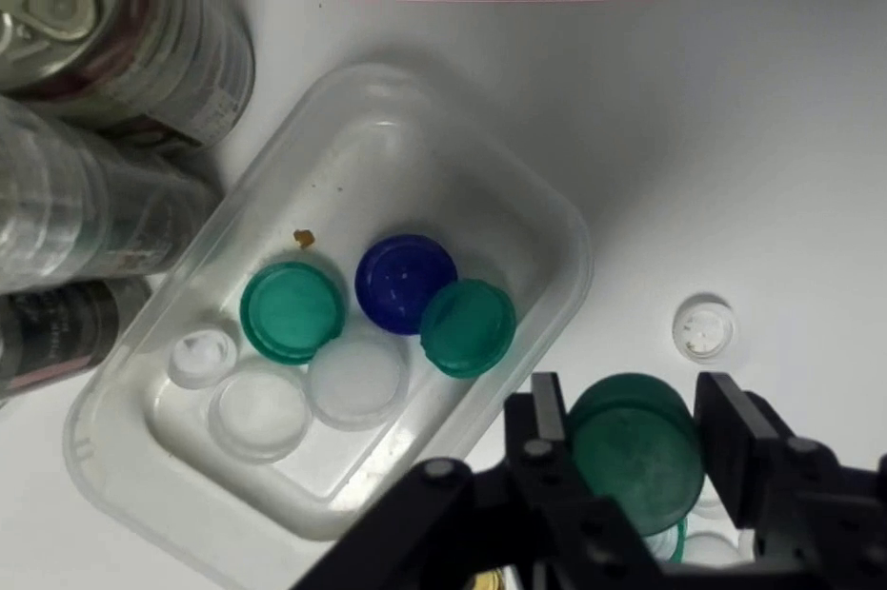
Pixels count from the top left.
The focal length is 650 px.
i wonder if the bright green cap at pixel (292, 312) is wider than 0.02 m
yes
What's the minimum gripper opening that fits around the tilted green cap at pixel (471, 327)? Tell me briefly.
It's about 0.041 m across.
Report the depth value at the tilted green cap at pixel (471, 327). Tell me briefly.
Close to 0.261 m.
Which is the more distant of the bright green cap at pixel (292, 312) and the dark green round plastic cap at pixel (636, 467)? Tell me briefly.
The bright green cap, I'd say.
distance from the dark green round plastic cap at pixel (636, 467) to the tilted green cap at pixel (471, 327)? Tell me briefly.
That's roughly 0.120 m.
